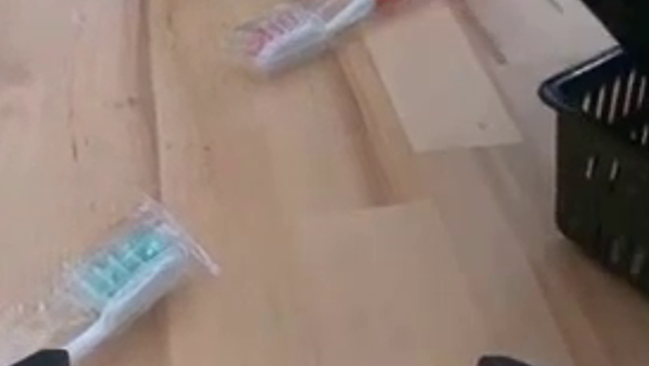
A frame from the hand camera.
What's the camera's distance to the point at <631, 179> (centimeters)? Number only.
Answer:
21.5
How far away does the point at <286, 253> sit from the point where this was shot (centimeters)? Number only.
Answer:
25.0
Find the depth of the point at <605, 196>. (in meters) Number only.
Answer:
0.228
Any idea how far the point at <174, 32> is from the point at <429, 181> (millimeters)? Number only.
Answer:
142
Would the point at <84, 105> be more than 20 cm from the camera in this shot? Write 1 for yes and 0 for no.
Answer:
1
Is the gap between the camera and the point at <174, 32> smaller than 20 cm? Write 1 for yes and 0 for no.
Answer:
0
